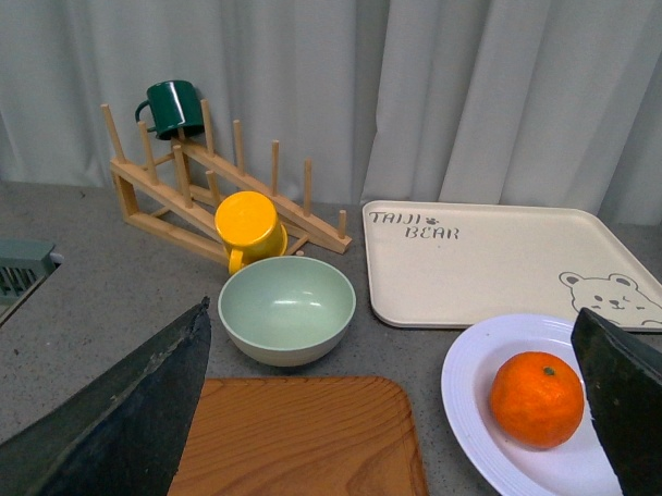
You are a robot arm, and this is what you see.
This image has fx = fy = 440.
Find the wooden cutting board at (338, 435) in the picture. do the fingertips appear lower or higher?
In the picture, the fingertips appear higher than the wooden cutting board at (338, 435).
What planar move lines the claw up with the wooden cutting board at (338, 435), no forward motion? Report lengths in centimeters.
Jog 1.8 centimeters left and 26.0 centimeters down.
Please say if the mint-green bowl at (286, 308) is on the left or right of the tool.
Going by the photo, left.
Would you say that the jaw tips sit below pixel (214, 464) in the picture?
No.
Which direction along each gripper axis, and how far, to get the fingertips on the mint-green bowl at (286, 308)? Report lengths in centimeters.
Shift 7.8 centimeters left, 24.3 centimeters down and 30.8 centimeters forward.
